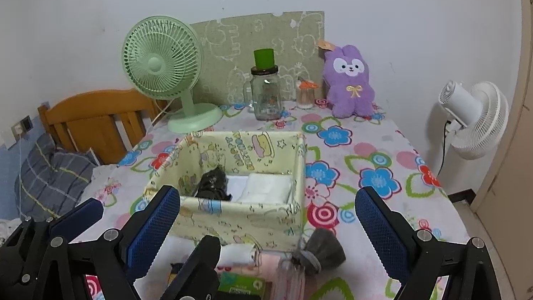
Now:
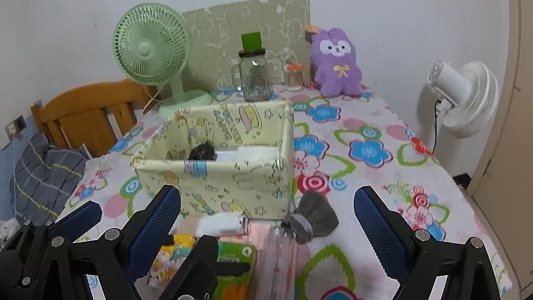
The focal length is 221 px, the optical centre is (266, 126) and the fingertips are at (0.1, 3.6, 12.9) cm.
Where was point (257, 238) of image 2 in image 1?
[267, 270]
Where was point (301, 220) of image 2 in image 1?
[310, 257]
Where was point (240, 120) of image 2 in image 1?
[253, 148]
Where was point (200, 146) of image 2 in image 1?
[211, 171]
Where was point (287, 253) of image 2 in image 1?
[296, 287]
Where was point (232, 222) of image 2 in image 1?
[245, 256]
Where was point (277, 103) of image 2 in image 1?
[290, 134]
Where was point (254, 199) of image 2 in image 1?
[266, 235]
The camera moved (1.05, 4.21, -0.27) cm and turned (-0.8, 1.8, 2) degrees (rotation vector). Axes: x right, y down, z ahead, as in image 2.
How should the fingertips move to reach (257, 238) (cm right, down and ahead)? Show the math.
Same point in image 1: (267, 270)
Lens distortion: too large to triangulate
Depth ≈ 23.6 cm
Right of the camera ≈ -1.1 cm
Down from the camera ≈ 13.1 cm
Offset = (right, down, depth) - fingertips = (-1.1, 13.1, 23.6) - (0.1, 3.6, 12.9) = (-1.2, 9.5, 10.7) cm
If I closed now, would that point be between the fingertips? no
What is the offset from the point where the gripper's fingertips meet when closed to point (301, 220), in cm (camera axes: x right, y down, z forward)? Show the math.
Same point in image 1: (310, 257)
Lens distortion: too large to triangulate
Depth ≈ 21.7 cm
Right of the camera ≈ 3.7 cm
Down from the camera ≈ 10.0 cm
Offset = (right, down, depth) - fingertips = (3.7, 10.0, 21.7) - (0.1, 3.6, 12.9) = (3.6, 6.4, 8.8) cm
If I closed now, would that point be between the fingertips? no
